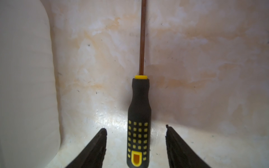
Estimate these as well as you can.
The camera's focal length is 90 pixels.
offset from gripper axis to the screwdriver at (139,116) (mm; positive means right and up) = (+5, +19)
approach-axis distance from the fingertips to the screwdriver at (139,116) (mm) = 7
